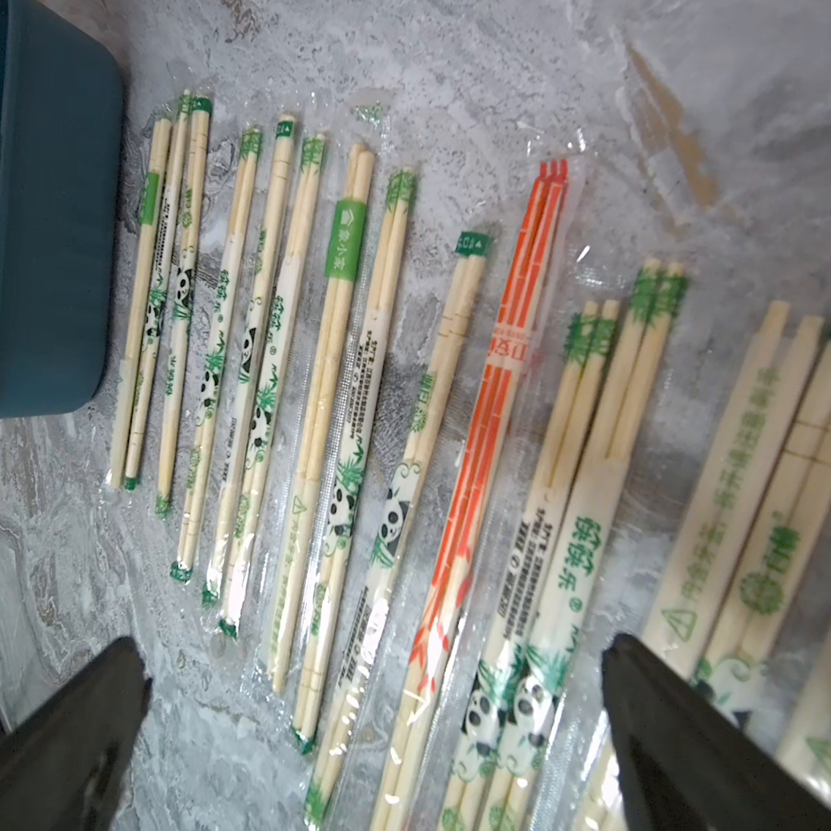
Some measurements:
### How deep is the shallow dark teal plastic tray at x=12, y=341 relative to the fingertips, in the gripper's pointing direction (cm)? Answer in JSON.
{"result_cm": 17.7}

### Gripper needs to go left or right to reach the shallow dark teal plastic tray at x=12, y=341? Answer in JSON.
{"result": "left"}

